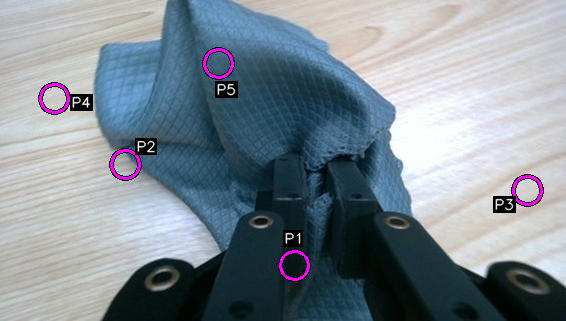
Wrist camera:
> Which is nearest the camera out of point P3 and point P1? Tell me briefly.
Closer: point P1
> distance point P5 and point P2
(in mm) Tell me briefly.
They're about 69 millimeters apart.
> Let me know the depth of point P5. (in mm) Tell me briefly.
Looks like 85 millimeters.
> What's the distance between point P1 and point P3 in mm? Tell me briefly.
They're about 102 millimeters apart.
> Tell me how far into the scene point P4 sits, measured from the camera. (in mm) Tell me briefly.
Its depth is about 140 millimeters.
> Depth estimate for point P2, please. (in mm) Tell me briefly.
123 millimeters.
